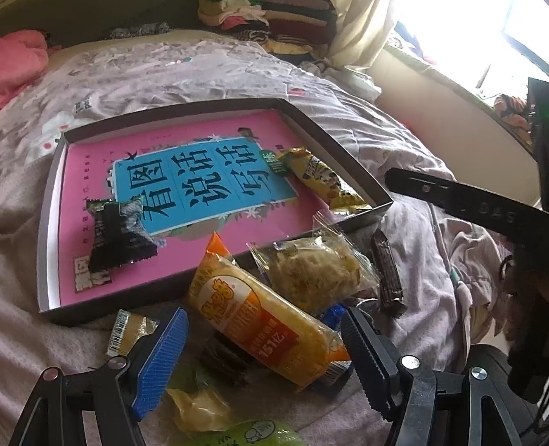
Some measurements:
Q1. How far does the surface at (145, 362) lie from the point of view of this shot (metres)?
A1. approximately 0.067 metres

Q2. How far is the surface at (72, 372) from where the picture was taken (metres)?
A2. approximately 0.092 metres

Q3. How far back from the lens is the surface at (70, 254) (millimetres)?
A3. approximately 152 millimetres

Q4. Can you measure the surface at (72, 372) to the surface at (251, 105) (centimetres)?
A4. approximately 35.0 centimetres

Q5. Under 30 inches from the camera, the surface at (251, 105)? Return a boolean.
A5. true

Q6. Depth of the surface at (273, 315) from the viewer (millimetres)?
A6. approximately 120 millimetres

